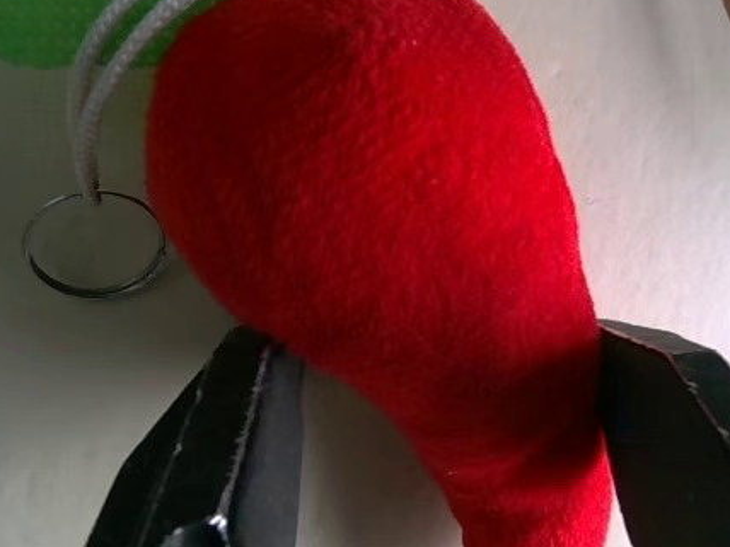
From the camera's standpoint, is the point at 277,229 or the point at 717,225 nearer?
the point at 277,229

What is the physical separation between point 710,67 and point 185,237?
10.5 centimetres

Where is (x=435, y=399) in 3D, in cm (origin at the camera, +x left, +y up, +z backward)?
(-0.8, -1.5, -7.8)

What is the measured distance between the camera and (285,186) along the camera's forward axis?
0.067 metres

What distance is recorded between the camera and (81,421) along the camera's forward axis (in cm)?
9.5

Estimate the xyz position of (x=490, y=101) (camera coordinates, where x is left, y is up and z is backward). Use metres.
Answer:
(-0.014, 0.019, -0.072)

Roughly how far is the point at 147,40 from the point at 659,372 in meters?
0.071

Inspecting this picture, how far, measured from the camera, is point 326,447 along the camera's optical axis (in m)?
0.103

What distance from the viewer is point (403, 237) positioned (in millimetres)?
69

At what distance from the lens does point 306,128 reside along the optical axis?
0.066m

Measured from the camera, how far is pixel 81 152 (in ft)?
0.272

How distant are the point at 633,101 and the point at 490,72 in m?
0.061

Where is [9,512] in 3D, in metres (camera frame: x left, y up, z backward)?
(0.049, -0.033, -0.095)

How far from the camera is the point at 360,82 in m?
0.066

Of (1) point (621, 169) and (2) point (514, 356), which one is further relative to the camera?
(1) point (621, 169)

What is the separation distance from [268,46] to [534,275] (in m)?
0.038

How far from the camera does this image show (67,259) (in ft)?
0.304

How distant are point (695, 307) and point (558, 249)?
63 millimetres

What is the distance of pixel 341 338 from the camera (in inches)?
2.88

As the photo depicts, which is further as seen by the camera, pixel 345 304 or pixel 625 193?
pixel 625 193
